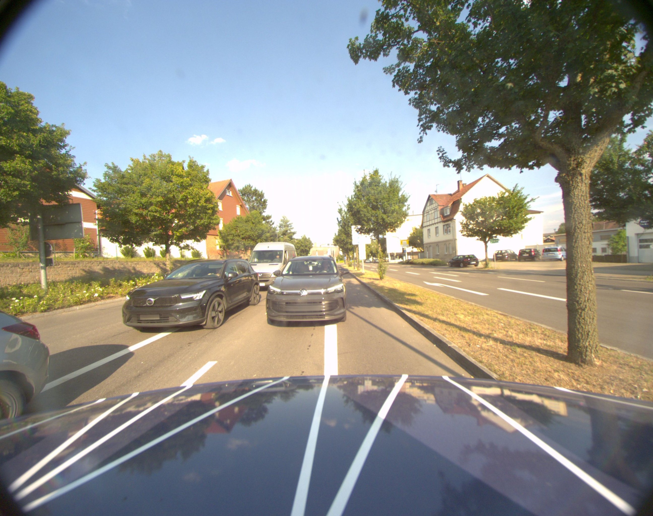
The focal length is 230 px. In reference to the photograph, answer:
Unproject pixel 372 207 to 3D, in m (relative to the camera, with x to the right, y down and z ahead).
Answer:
(2.64, -3.09, 13.35)

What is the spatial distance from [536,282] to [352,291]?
32.1 feet

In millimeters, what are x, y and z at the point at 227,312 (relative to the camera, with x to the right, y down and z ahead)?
(-2566, 1337, 5891)

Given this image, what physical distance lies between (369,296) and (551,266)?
21.4 m

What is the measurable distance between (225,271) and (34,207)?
26.1 feet

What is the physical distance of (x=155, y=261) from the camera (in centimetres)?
2245

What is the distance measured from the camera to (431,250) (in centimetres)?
4100

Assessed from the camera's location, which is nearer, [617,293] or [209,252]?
[617,293]

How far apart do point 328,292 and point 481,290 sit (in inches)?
340

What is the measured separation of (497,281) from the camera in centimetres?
1319

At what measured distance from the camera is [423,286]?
1211 cm

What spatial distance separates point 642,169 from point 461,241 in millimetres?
22234

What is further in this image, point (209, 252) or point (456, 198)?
point (456, 198)

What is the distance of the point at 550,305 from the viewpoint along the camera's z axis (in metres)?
6.91

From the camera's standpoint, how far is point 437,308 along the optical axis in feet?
22.0

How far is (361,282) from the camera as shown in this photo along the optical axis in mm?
13638

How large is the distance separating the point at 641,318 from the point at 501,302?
2753 mm

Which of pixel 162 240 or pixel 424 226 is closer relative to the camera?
pixel 162 240

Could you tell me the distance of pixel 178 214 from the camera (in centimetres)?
1538

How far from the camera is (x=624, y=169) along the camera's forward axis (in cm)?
1128

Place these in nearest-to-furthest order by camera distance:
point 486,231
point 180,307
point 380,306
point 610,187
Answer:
1. point 180,307
2. point 380,306
3. point 610,187
4. point 486,231

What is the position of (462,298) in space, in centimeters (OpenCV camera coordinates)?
(487, 139, 831)

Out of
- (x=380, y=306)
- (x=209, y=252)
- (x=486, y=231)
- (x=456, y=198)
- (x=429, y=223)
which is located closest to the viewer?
(x=380, y=306)
